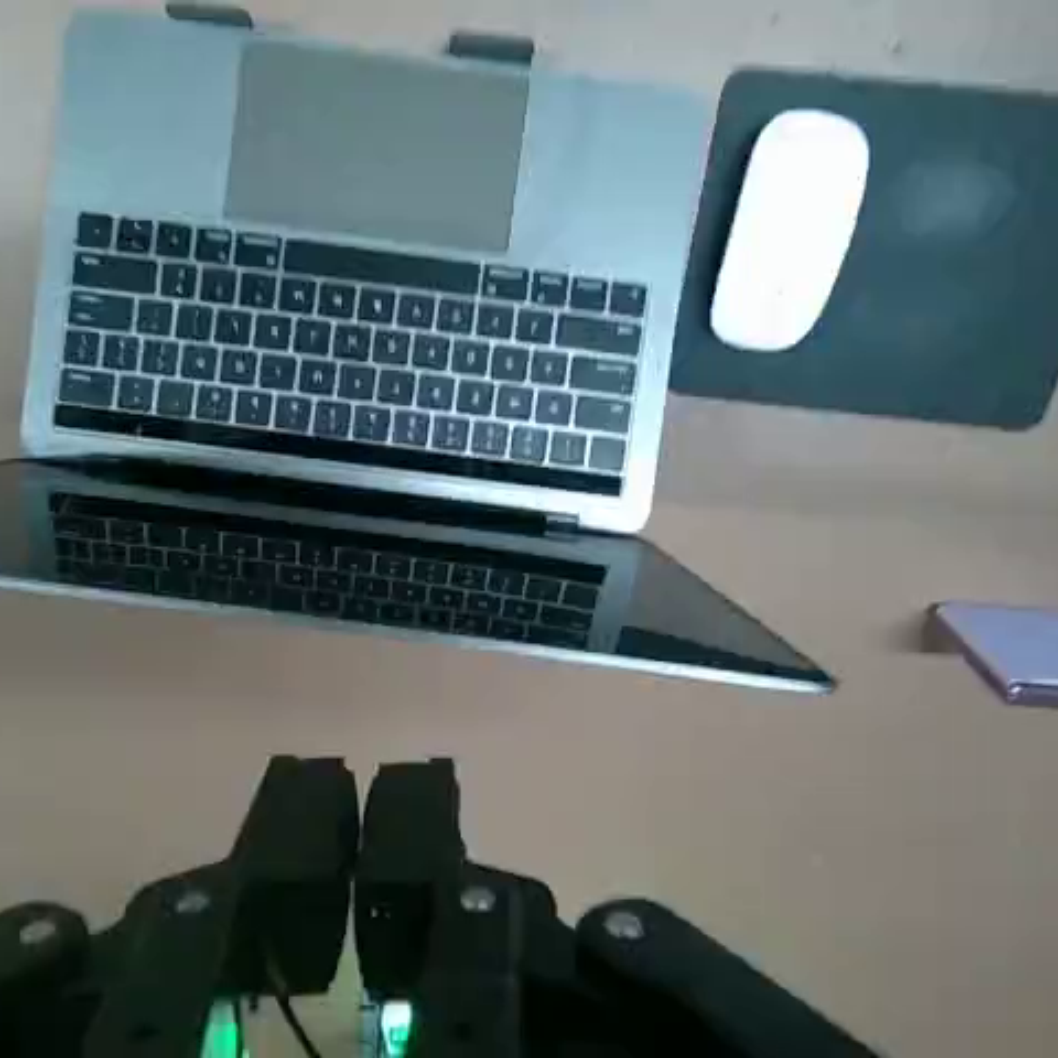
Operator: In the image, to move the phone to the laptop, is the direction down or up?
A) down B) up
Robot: B)
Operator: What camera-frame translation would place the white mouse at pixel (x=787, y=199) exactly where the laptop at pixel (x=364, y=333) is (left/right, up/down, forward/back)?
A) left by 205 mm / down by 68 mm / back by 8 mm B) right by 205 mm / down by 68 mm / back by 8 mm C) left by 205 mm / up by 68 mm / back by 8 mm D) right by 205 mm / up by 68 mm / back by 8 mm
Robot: A)
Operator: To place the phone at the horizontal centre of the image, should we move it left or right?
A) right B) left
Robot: B)
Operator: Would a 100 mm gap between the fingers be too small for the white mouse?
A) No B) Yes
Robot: A)
